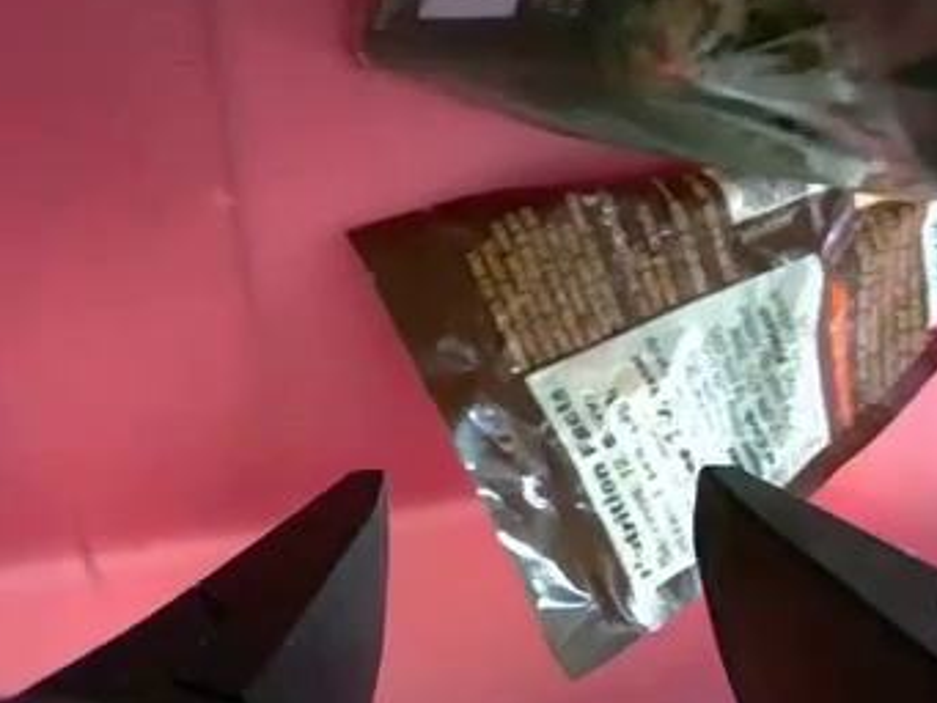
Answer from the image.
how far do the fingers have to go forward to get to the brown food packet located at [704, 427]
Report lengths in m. The brown food packet located at [704, 427] is 0.052 meters ahead.
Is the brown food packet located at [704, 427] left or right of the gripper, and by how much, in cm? For the brown food packet located at [704, 427]: 3.0 centimeters right.
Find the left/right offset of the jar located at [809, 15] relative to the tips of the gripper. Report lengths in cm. Around 1.4 centimeters right.
